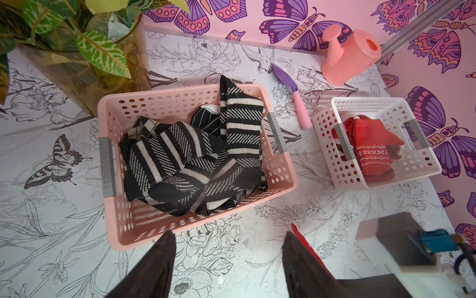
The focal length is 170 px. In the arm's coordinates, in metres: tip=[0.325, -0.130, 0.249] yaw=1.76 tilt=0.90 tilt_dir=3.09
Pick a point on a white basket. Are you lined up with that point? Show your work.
White basket: at (332, 144)
Going straight down, the gripper lands at: (198, 228)
Error right in the image ≈ 0.322 m
Error up in the image ≈ 0.171 m
Image right, in the arm's axes = (cos(yaw), sin(yaw)) = (cos(1.76), sin(1.76)) = (-0.188, 0.982)
Image up, in the arm's axes = (-sin(yaw), cos(yaw)) = (-0.982, -0.188)
Move = error right * image right + error up * image up = 0.322 * (-0.188, 0.982) + 0.171 * (-0.982, -0.188) = (-0.228, 0.284) m
Target = tip + move = (0.325, -0.130) + (-0.228, 0.284) = (0.097, 0.154) m
Length of the move = sqrt((-0.228)^2 + 0.284^2) = 0.364 m
Lined up (within 0.02 m)? 0.364 >= 0.02, so no
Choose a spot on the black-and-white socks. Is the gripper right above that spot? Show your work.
Black-and-white socks: at (180, 160)
Going straight down, the gripper lands at: (198, 228)
Error right in the image ≈ -0.035 m
Error up in the image ≈ 0.096 m
Image right, in the arm's axes = (cos(yaw), sin(yaw)) = (cos(1.76), sin(1.76)) = (-0.188, 0.982)
Image up, in the arm's axes = (-sin(yaw), cos(yaw)) = (-0.982, -0.188)
Move = error right * image right + error up * image up = -0.035 * (-0.188, 0.982) + 0.096 * (-0.982, -0.188) = (-0.088, -0.052) m
Target = tip + move = (0.325, -0.130) + (-0.088, -0.052) = (0.237, -0.182) m
Length of the move = sqrt((-0.088)^2 + (-0.052)^2) = 0.102 m
Lined up (within 0.02 m)? 0.102 >= 0.02, so no
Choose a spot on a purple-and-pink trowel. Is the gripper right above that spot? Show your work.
Purple-and-pink trowel: at (296, 100)
Going straight down, the gripper lands at: (198, 228)
Error right in the image ≈ 0.249 m
Error up in the image ≈ 0.288 m
Image right, in the arm's axes = (cos(yaw), sin(yaw)) = (cos(1.76), sin(1.76)) = (-0.188, 0.982)
Image up, in the arm's axes = (-sin(yaw), cos(yaw)) = (-0.982, -0.188)
Move = error right * image right + error up * image up = 0.249 * (-0.188, 0.982) + 0.288 * (-0.982, -0.188) = (-0.330, 0.190) m
Target = tip + move = (0.325, -0.130) + (-0.330, 0.190) = (-0.005, 0.060) m
Length of the move = sqrt((-0.330)^2 + 0.190^2) = 0.381 m
Lined up (within 0.02 m)? 0.381 >= 0.02, so no
